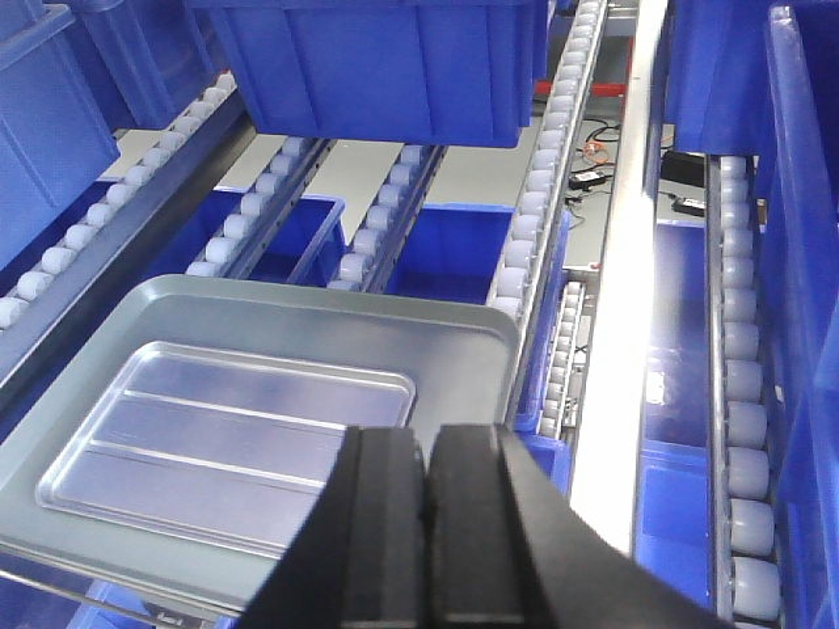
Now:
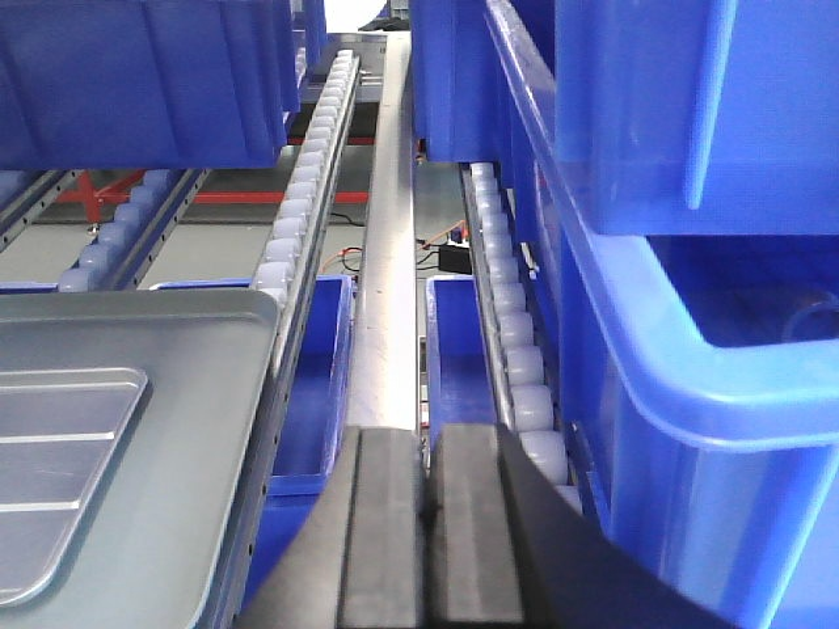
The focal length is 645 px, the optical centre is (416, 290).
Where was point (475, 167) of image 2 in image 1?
[725, 160]
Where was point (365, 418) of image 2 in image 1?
[591, 464]
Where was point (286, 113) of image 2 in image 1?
[533, 86]
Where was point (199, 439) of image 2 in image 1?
hidden
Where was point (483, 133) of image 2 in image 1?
[741, 124]
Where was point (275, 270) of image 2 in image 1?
[514, 276]
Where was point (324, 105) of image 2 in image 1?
[572, 50]
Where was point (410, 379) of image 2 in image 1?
[636, 431]
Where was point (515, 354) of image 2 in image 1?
[741, 409]
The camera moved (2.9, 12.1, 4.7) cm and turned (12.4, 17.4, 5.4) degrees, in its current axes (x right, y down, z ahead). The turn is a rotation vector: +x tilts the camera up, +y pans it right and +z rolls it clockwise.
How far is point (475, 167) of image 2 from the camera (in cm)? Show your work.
Match in image 1: (725, 160)
Lens distortion: small
Without the rotation = (725, 160) rotated by (-12.4, -17.4, -5.4) degrees = (499, 290)
Disparity in y = 290 − 167 = 123 px
Pixels from centre = 290 − 290 = 0 px
Depth = (focal length × move down − pixels from centre × move ahead) ÷ disparity = (645 × 12.1 − 0 × 4.7) ÷ 123 = (7804.5 − 0) ÷ 123 = 7804.5 ÷ 123 = 63.5 cm
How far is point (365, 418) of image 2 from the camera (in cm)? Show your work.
Match in image 1: (591, 464)
Lens distortion: small
Without the rotation = (591, 464) rotated by (-12.4, -17.4, -5.4) degrees = (419, 606)
Disparity in y = 606 − 418 = 188 px
Pixels from centre = 606 − 290 = 316 px
Depth = (focal length × move down − pixels from centre × move ahead) ÷ disparity = (645 × 12.1 − 316 × 4.7) ÷ 188 = (7804.5 − 1485.2) ÷ 188 = 6319.3 ÷ 188 = 33.6 cm
